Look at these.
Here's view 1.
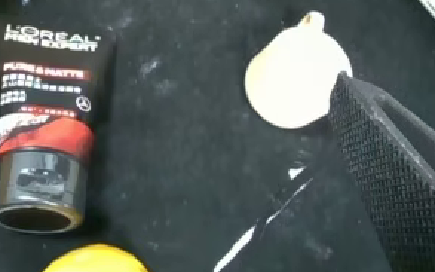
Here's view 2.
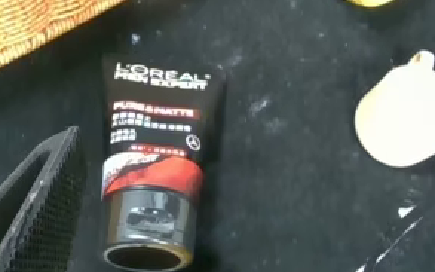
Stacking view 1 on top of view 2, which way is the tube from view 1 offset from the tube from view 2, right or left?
Left

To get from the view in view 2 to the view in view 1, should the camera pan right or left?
Right

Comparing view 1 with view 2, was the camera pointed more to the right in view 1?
Yes

